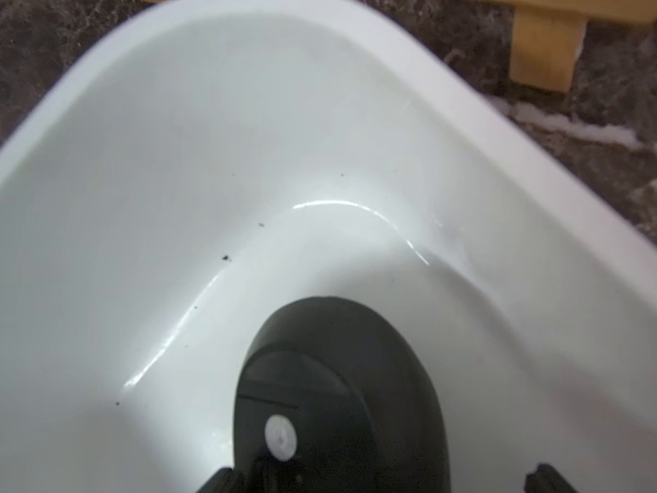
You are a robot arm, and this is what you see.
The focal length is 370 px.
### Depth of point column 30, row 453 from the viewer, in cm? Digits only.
11.3

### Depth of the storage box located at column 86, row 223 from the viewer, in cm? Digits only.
9.8

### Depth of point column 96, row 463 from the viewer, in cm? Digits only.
12.6

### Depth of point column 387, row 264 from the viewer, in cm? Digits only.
12.1

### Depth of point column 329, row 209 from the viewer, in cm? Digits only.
12.8

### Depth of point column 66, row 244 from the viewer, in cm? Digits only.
9.9

